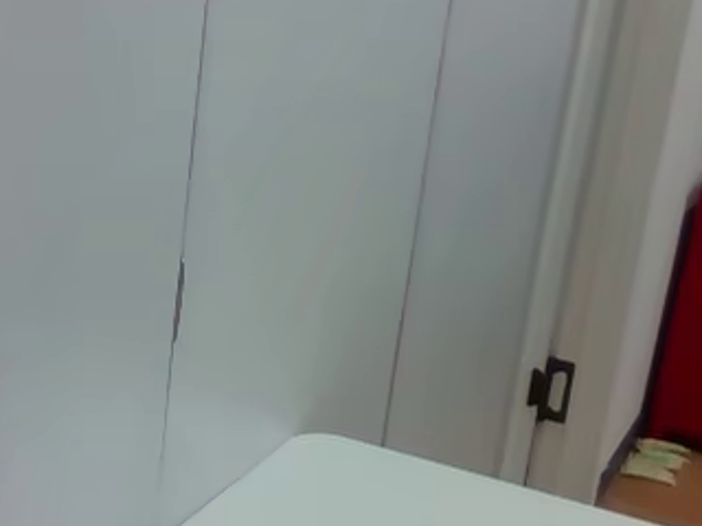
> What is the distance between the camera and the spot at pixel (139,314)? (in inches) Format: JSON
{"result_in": 25.2}
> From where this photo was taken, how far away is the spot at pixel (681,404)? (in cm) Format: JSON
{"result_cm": 317.3}
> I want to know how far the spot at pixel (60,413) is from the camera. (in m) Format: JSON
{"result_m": 0.587}
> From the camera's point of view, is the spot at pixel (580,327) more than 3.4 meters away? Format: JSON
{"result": false}
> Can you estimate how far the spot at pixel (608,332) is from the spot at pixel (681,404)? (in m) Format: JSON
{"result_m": 0.712}
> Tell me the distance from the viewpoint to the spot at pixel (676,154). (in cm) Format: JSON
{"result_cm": 258.7}
